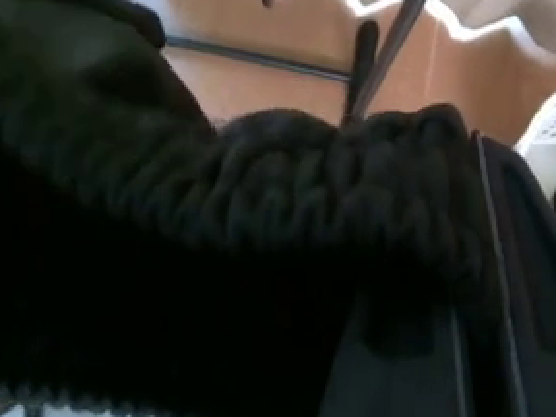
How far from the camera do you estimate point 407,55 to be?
1227mm

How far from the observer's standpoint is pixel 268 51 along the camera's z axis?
1221mm

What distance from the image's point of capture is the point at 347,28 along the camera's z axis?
48.25 inches

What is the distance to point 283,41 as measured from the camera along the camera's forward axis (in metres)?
1.22

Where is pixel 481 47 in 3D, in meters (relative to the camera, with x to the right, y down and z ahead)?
(0.414, -0.330, 1.230)

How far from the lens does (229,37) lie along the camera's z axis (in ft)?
4.01

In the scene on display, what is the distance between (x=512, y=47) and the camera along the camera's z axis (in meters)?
1.23

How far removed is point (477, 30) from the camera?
1.23 metres

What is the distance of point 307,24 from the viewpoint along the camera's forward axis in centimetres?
122.6

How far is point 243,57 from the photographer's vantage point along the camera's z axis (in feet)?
3.99
